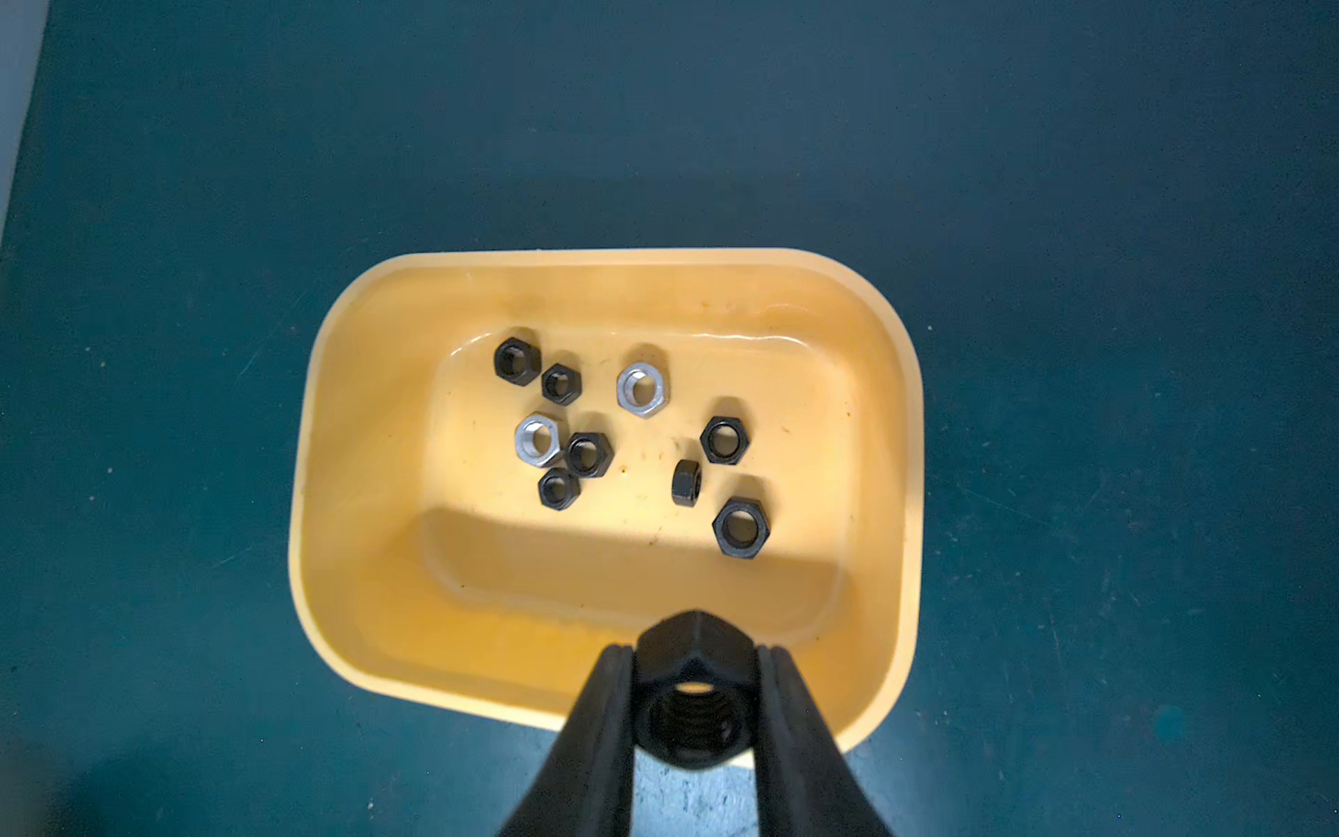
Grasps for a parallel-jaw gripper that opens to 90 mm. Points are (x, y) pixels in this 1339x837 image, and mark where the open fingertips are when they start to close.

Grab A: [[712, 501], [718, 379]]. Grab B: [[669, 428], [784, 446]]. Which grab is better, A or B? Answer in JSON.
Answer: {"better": "B", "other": "blocked"}

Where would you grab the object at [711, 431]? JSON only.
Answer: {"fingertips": [[688, 429], [763, 452]]}

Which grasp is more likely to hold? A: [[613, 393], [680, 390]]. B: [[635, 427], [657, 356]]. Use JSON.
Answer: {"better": "A", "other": "blocked"}

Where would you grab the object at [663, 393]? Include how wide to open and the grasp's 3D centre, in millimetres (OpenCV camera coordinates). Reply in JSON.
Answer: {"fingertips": [[581, 394], [715, 388]], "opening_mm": 70, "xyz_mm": [-19, -8, 237]}

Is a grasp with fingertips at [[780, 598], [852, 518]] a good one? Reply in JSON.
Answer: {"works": false, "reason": "misses"}

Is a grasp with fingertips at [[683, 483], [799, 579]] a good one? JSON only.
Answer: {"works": false, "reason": "blocked"}

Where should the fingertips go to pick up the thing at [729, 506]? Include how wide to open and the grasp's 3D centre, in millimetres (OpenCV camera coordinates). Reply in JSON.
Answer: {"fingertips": [[699, 576], [786, 474]], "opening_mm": 61, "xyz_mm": [28, 51, 221]}

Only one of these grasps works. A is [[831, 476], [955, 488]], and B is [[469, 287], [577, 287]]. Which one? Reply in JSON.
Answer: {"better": "A", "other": "too_narrow"}

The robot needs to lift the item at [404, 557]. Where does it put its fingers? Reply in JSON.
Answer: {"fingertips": [[519, 226], [524, 350]]}

